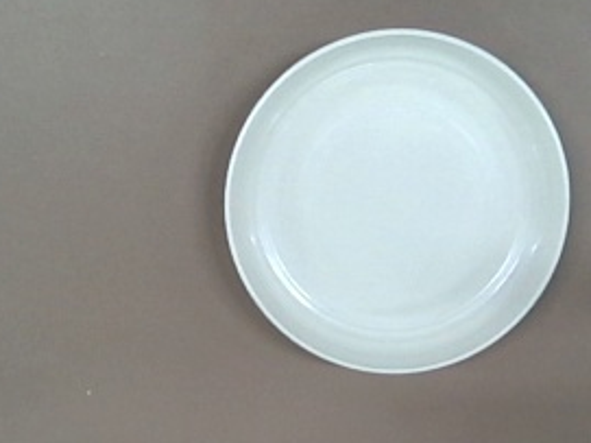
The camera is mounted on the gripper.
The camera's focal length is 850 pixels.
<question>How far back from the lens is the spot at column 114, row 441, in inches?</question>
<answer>Roughly 21.2 inches.</answer>
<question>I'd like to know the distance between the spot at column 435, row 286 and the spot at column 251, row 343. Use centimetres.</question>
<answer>Looks like 11.9 centimetres.</answer>
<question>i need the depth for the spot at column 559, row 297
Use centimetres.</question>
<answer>Somewhere near 51.5 centimetres.</answer>
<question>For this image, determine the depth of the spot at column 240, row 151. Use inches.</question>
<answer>19.1 inches.</answer>
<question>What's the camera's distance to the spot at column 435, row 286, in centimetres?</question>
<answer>Looks like 51.2 centimetres.</answer>
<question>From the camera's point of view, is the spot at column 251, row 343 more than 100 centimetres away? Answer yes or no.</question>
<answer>No.</answer>
